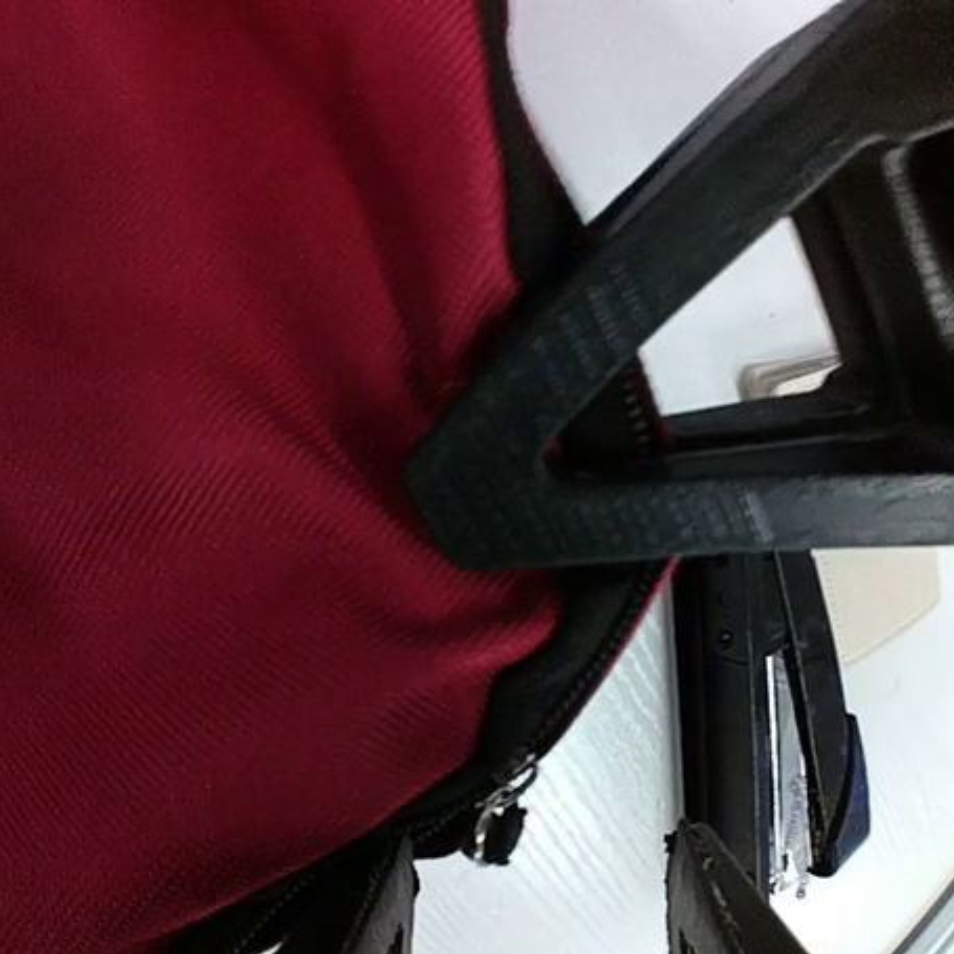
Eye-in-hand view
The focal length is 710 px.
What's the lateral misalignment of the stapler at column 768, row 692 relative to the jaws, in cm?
7 cm to the right
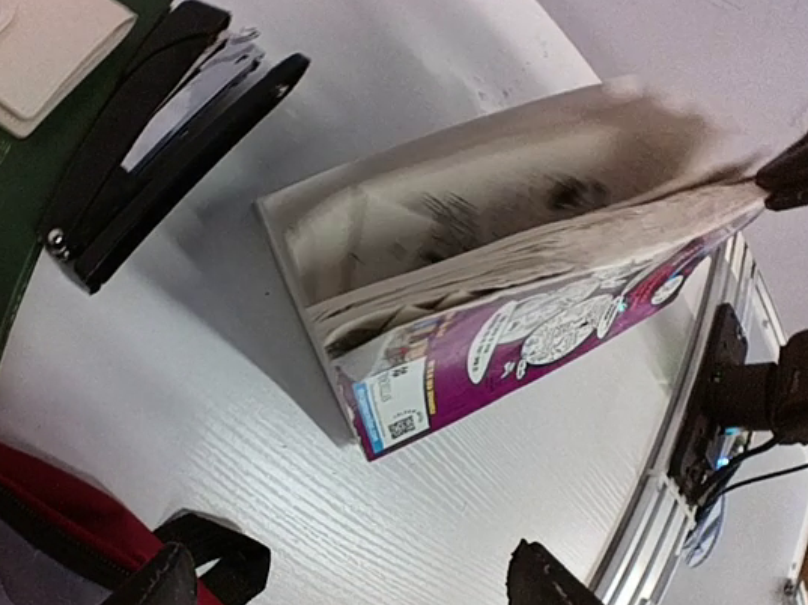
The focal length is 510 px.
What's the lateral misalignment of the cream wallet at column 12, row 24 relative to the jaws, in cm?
15 cm to the left
